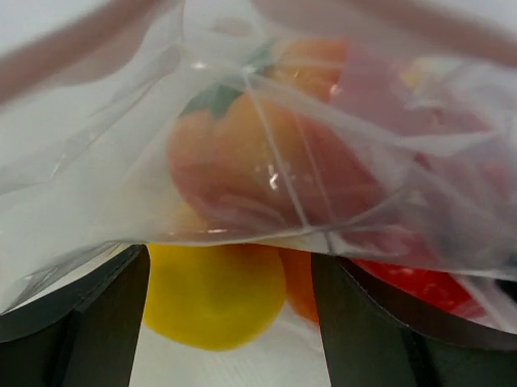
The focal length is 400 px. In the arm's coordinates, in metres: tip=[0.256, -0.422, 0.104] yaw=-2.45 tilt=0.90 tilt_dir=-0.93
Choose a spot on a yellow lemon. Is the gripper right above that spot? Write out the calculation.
Yellow lemon: pixel (215, 295)
Spot straight below the gripper: (226, 251)
Offset right in the image ≈ -0.004 m
Offset up in the image ≈ -0.017 m
Image right, in the arm's axes = (cos(yaw), sin(yaw)) = (cos(-2.45), sin(-2.45)) = (-0.770, -0.638)
Image up, in the arm's axes = (-sin(yaw), cos(yaw)) = (0.638, -0.770)
Move = offset right · image right + offset up · image up = -0.004 · (-0.770, -0.638) + (-0.017) · (0.638, -0.770) = (-0.008, 0.016) m
New position = tip + move = (0.256, -0.422) + (-0.008, 0.016) = (0.248, -0.406) m
Length of the move = √((-0.008)² + 0.016²) = 0.018 m
Lined up (within 0.02 m)? 0.018 < 0.02, so yes
